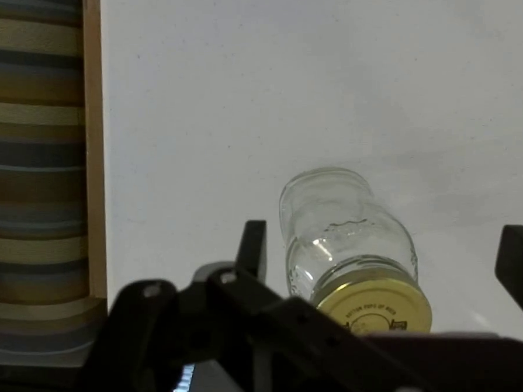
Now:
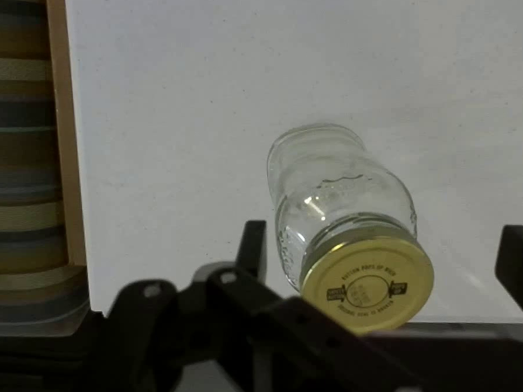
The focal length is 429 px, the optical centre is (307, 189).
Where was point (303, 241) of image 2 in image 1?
[311, 280]
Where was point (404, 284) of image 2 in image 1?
[404, 323]
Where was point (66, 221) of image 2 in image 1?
[89, 255]
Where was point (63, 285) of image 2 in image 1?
[83, 316]
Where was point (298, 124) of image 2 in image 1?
[309, 167]
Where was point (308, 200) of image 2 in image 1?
[316, 242]
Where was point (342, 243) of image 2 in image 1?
[346, 283]
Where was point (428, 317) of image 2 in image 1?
hidden
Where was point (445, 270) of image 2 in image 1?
[450, 308]
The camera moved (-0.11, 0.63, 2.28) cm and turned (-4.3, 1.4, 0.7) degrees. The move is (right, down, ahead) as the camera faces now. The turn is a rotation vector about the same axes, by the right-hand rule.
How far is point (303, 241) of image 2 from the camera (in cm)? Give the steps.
Same point in image 1: (311, 280)
Lens distortion: small
Corrected for the turn = (311, 280) rotated by (4.3, -1.4, -0.7) degrees = (301, 247)
Parallax in y = 247 − 241 = 6 px, too small to triangulate
Depth by eye ≈ 21.9 cm
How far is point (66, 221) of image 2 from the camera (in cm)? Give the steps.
Same point in image 1: (89, 255)
Lens distortion: small
Corrected for the turn = (89, 255) rotated by (4.3, -1.4, -0.7) degrees = (78, 226)
Parallax in x = 78 − 66 = 12 px
Pixels from centre = 78 − 307 = -229 px
Depth = (focal length × move right − pixels from centre × move ahead) ÷ parallax = (429 × (-0.11) − (-229) × 2.28) ÷ 12 = (-47.19 − (-522.12)) ÷ 12 = 474.93 ÷ 12 = 39.6 cm
